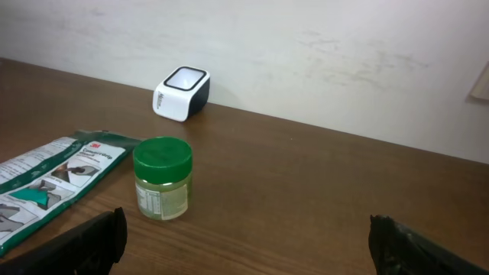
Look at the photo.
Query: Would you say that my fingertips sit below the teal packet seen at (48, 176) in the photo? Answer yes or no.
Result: Yes
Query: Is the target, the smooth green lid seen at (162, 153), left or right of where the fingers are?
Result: Left
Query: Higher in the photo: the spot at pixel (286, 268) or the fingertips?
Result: The fingertips
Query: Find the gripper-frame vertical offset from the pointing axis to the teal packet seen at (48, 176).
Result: 0.108 meters down
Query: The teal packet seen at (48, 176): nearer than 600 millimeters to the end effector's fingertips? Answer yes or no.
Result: Yes
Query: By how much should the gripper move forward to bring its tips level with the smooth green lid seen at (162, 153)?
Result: 0.174 meters
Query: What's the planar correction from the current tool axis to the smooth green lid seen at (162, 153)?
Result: 0.091 meters left, 0.063 meters down
